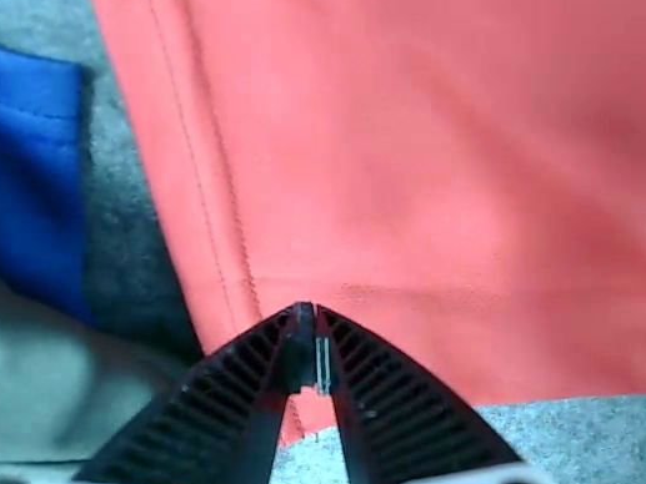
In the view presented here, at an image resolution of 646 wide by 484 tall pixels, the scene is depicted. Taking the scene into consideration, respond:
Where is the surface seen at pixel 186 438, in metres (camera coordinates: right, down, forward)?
(-0.021, 0.030, 0.089)

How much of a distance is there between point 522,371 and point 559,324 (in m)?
0.020

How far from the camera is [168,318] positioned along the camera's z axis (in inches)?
6.33

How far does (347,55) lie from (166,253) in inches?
2.71

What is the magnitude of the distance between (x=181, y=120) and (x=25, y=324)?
56 mm

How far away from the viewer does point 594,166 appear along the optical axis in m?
0.147

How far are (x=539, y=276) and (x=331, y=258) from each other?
0.193ft

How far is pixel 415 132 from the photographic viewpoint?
0.140 meters

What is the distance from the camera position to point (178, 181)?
14.1cm

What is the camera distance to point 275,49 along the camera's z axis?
0.420 feet

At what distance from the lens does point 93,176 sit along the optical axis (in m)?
0.138

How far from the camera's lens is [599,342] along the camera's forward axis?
17.0cm

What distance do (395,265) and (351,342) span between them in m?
0.048

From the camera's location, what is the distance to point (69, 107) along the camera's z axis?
0.127 meters

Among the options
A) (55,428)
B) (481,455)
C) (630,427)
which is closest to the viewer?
(481,455)

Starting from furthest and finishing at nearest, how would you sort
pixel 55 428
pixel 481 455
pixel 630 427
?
pixel 630 427
pixel 55 428
pixel 481 455

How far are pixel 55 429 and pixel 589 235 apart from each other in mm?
138

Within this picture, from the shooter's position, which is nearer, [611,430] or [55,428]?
[55,428]

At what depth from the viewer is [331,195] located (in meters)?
0.147

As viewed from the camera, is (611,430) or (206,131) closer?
(206,131)

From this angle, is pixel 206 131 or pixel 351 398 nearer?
pixel 351 398

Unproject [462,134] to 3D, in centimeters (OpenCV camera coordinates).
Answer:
(3.5, -2.7, 14.1)

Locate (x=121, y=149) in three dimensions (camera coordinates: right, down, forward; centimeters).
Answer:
(-4.8, -2.2, 13.6)
